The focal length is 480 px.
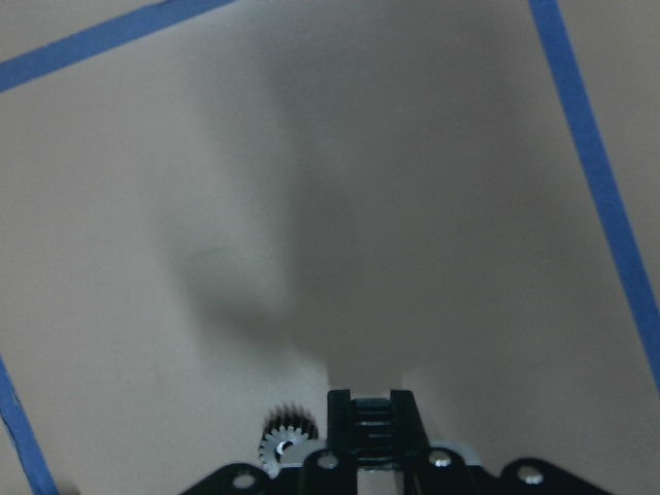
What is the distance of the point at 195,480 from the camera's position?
188 mm

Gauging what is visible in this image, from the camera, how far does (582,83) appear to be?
0.576ft

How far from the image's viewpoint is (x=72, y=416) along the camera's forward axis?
18.6cm

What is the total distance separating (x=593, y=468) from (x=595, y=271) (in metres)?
0.078

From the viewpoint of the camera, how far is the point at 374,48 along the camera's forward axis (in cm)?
17.5

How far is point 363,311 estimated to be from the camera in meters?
0.182

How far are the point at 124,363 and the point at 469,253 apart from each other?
13.9 cm

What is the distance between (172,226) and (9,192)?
0.206 ft

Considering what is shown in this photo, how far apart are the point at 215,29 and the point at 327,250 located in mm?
91

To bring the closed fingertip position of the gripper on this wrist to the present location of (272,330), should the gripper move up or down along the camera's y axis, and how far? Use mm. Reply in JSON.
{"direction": "up", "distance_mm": 26}

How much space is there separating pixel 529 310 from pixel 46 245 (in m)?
0.185

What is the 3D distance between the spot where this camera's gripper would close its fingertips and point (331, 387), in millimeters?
28

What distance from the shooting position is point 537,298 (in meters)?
0.182

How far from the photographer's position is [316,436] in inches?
7.21

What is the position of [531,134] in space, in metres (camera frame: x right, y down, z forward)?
(0.074, -0.043, 0.177)

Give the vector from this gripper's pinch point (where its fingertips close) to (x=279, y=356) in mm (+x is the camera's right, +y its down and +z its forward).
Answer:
(-33, -16, 24)

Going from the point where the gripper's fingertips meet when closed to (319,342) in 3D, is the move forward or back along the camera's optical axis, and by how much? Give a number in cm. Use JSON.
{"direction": "forward", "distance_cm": 2.3}

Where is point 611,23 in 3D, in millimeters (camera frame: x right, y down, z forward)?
(102, -83, 174)

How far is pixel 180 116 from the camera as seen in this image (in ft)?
0.581

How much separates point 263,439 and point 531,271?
119 millimetres

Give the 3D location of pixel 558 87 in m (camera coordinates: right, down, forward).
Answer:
(0.083, -0.060, 0.176)

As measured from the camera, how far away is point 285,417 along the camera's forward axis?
18.3 cm
